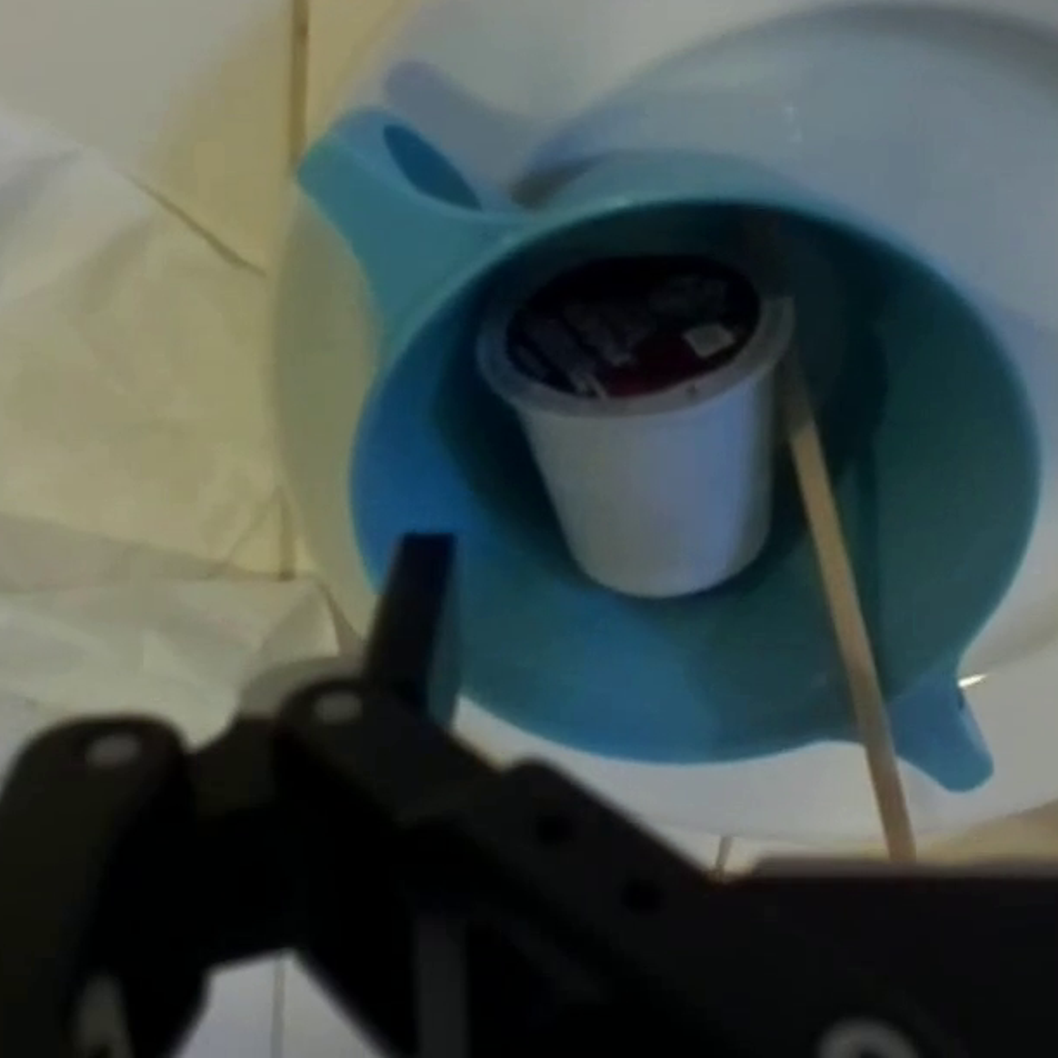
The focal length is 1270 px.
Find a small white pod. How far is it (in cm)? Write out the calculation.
Pixel: (662, 488)
Opposite edges: (597, 260), (748, 567)
Apparent size = √((748 − 597)² + (567 − 260)²) = 342 px
Actual size ≈ 5.7 cm
Distance from the camera = focal length × actual size ÷ apparent size = 1270 × 5.7 ÷ 342 = 21.2 cm
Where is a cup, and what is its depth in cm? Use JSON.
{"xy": [628, 678], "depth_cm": 20.9}
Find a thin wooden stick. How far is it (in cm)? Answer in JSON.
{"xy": [835, 592], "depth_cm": 19.7}
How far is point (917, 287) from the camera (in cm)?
17.9
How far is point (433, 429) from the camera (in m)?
0.203
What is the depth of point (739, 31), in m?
0.203
